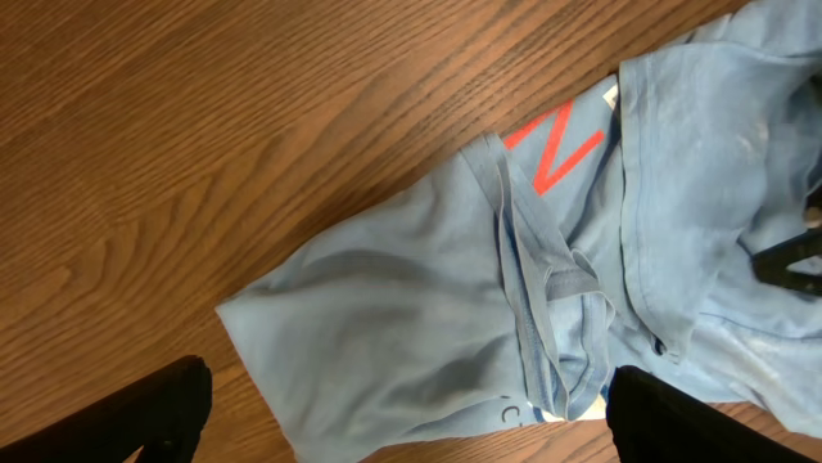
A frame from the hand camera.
(1) How deep is the cloth at x=546, y=269 relative to the fingertips, in the gripper's pointing direction?
A) 157 millimeters
B) 110 millimeters
Solution: A)
(2) If the gripper were to line up with the cloth at x=546, y=269, would it shift left or right?
A) left
B) right
Solution: B)
